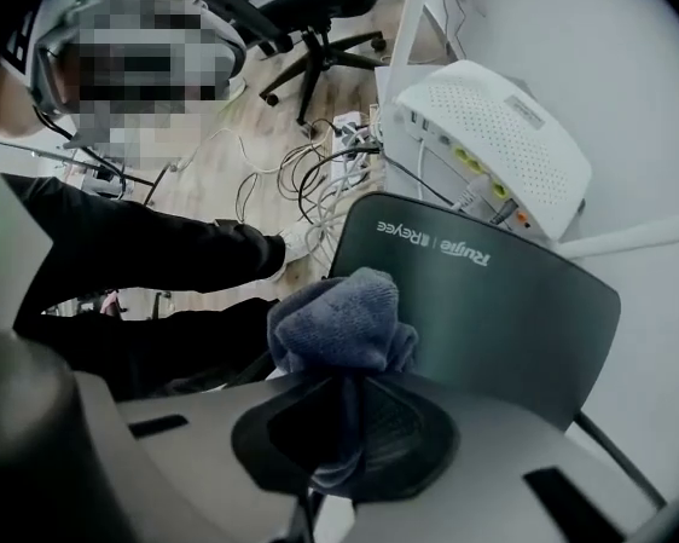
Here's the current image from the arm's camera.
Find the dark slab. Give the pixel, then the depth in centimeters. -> (492, 311), 8.9cm
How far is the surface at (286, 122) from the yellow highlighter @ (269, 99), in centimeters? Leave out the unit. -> Yellow highlighter not found
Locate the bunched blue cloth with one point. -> (336, 321)
